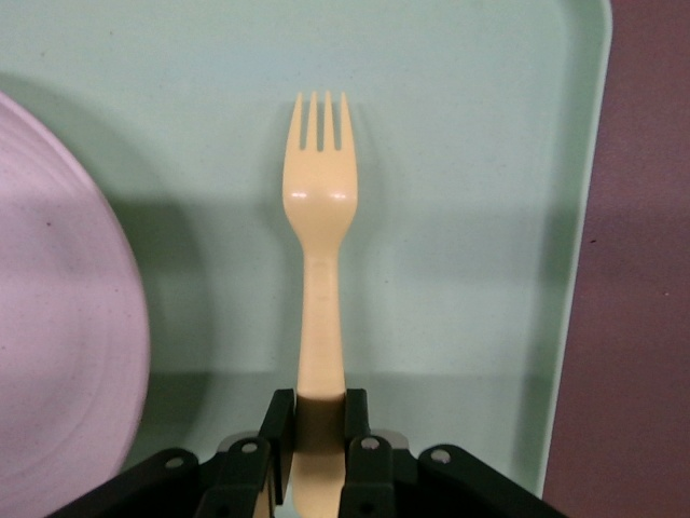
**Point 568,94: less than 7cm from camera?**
No

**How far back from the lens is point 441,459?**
11cm

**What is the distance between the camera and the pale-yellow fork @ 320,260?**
15cm

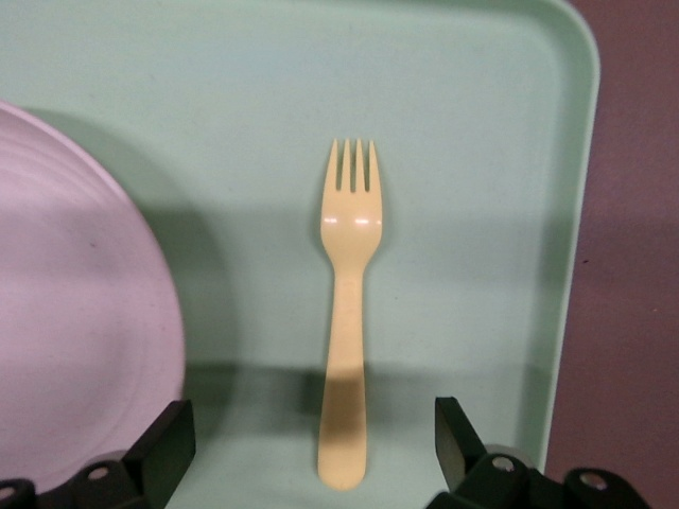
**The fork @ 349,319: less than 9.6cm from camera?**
No

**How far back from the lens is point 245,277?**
18cm

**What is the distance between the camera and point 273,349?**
19cm

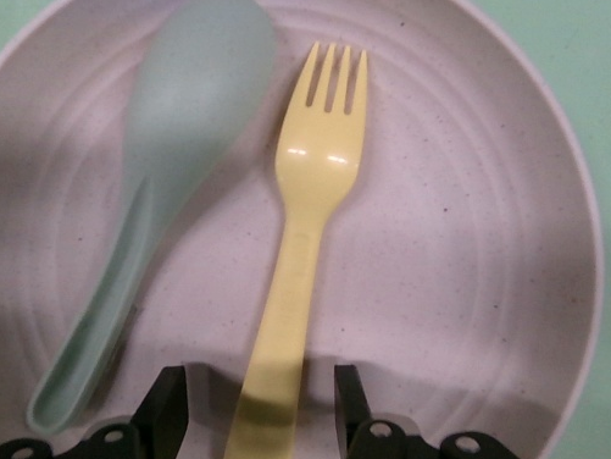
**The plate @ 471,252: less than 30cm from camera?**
Yes

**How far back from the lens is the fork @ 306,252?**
15cm

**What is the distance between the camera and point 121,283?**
15cm

